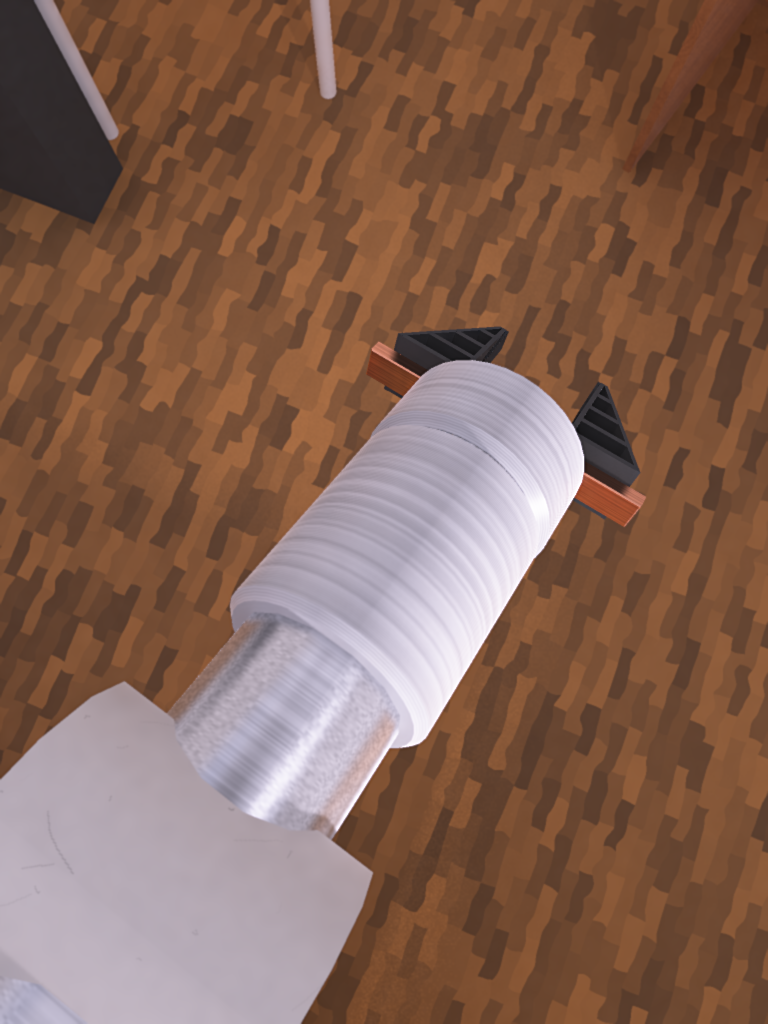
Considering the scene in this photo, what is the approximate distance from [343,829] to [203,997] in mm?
1011

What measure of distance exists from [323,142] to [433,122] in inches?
7.56

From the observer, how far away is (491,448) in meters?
0.238

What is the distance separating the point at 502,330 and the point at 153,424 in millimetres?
987

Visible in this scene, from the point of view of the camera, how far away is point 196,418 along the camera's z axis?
1207 millimetres

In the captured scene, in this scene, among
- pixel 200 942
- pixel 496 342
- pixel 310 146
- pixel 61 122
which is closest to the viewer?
pixel 200 942

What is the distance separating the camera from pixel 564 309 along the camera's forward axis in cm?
124.2

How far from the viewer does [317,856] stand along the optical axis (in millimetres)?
176

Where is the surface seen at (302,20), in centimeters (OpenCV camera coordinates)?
(-14.4, -86.8, 134.4)

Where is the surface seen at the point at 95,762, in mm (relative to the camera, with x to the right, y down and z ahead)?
(-63, 55, 166)

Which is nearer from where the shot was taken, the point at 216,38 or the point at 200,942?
the point at 200,942

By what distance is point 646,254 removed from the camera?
49.63 inches

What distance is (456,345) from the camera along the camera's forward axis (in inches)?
11.94

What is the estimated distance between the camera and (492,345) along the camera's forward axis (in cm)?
30.3

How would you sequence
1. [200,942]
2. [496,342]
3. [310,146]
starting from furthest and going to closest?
[310,146], [496,342], [200,942]

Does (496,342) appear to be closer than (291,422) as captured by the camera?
Yes

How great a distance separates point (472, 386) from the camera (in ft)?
0.822

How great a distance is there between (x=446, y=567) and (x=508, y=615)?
0.962 metres

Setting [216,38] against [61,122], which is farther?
[216,38]

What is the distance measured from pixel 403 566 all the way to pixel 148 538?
1031 millimetres

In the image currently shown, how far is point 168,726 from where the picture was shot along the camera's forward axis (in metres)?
0.187

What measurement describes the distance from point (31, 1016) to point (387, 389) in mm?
230

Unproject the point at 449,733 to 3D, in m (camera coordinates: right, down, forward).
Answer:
(0.096, 0.325, 1.117)
